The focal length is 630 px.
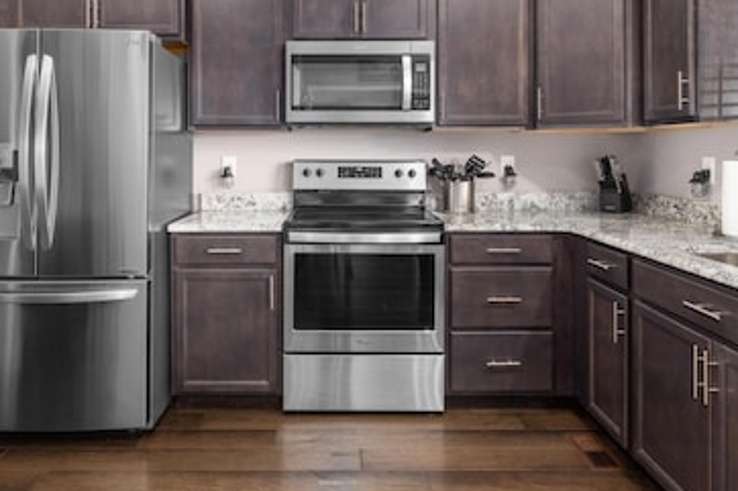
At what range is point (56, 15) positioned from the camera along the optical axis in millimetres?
3055

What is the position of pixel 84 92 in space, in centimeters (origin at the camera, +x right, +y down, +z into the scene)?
(-122, -65, 258)

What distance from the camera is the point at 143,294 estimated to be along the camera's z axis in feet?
9.05

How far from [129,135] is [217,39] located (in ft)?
2.83

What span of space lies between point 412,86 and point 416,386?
149 centimetres

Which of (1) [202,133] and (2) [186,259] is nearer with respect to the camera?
(2) [186,259]

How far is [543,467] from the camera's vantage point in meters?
2.68

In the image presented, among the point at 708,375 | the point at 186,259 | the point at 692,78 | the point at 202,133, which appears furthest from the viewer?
the point at 202,133

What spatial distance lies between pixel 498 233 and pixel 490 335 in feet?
1.63

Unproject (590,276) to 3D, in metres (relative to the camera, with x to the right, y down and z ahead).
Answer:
(0.98, 0.12, 2.92)

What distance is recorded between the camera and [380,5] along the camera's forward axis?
10.6 ft

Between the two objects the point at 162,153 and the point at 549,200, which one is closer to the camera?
the point at 162,153

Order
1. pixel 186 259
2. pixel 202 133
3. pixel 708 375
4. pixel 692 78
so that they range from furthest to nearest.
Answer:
pixel 202 133
pixel 186 259
pixel 692 78
pixel 708 375

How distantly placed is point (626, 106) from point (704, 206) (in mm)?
577

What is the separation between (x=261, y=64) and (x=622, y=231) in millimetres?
1938

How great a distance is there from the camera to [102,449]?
109 inches

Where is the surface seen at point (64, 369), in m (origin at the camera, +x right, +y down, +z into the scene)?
(-1.32, 0.53, 2.73)

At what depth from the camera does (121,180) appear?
8.69 feet

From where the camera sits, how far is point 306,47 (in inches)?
125

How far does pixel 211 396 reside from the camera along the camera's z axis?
3193 mm

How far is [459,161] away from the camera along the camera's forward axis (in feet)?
12.2

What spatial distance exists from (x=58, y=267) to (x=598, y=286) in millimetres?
2320

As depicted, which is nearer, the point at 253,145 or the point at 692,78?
the point at 692,78
